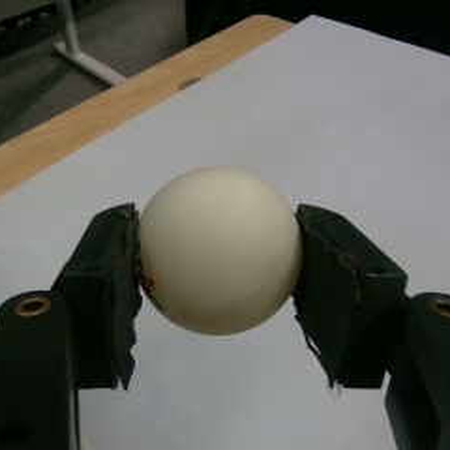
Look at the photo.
Question: Is the white ball @ (x=220, y=242)'s width under 20 mm?
Answer: no

Question: The white ball @ (x=220, y=242) — depth?
Answer: about 90 mm

